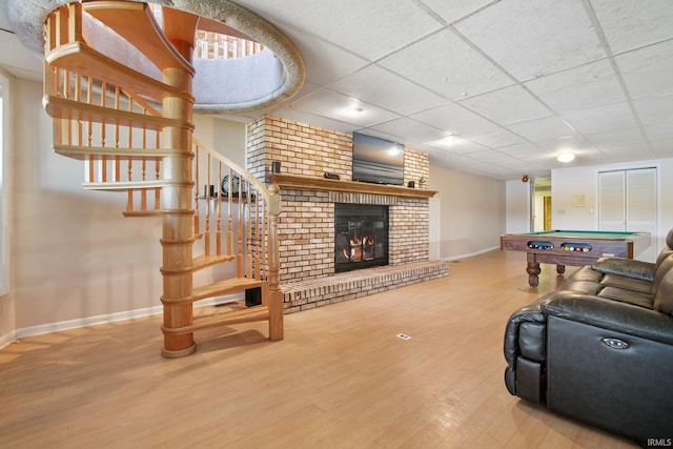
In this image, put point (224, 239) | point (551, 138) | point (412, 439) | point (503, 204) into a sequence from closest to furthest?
point (412, 439), point (224, 239), point (551, 138), point (503, 204)

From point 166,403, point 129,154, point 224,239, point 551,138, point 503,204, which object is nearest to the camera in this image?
point 166,403

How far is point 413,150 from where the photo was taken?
5430mm

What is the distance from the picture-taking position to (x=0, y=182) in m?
2.41

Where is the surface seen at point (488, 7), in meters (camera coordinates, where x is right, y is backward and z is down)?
(0.91, -1.77, -1.30)

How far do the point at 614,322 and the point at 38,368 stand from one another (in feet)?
11.3

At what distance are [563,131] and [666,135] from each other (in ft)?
5.51

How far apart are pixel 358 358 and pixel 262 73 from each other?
278 centimetres

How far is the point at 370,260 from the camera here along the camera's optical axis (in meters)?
4.82

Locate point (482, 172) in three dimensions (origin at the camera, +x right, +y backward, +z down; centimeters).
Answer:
(390, -788, -138)

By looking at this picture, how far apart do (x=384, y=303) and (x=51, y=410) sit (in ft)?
9.48

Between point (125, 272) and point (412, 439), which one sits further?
point (125, 272)

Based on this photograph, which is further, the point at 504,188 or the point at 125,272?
the point at 504,188

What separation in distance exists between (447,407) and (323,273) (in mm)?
2585

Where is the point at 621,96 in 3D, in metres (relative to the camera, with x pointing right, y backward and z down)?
(2.94, -3.03, -1.32)

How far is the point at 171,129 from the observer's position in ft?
7.19

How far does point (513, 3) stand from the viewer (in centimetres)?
173

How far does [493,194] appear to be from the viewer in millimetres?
9047

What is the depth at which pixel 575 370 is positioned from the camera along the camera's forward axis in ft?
4.73

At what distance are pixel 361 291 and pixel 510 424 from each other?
2432 millimetres

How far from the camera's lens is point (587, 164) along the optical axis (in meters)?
6.66

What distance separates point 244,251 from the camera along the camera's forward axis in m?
3.30

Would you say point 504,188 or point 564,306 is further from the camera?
point 504,188
